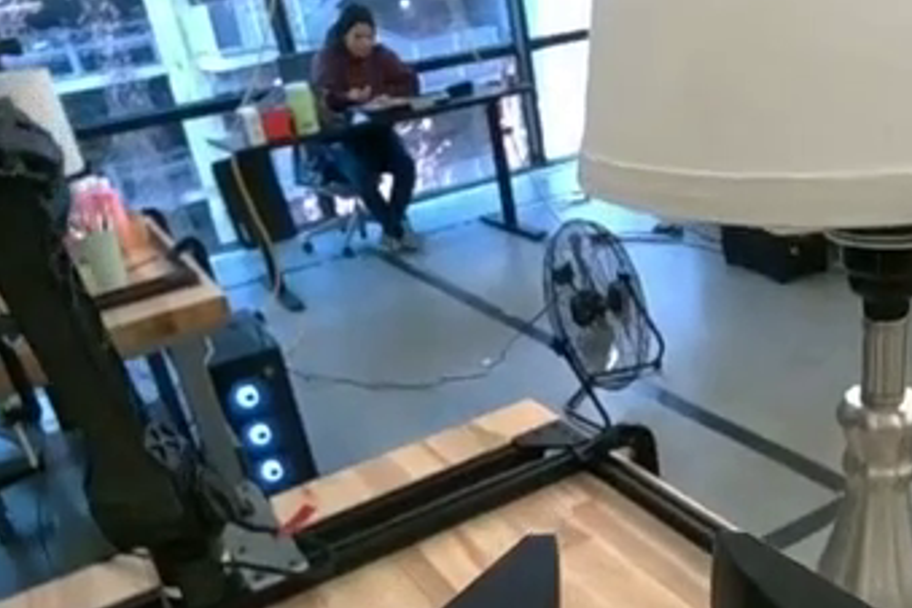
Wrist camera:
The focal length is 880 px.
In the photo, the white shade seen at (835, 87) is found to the right of the gripper.
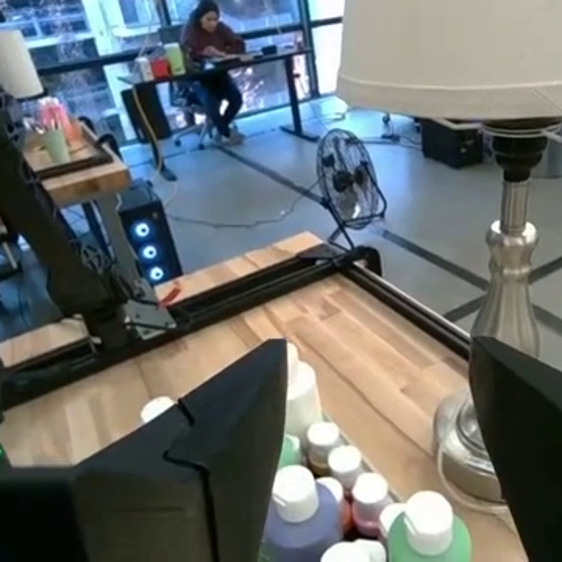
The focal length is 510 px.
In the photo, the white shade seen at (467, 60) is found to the right of the gripper.
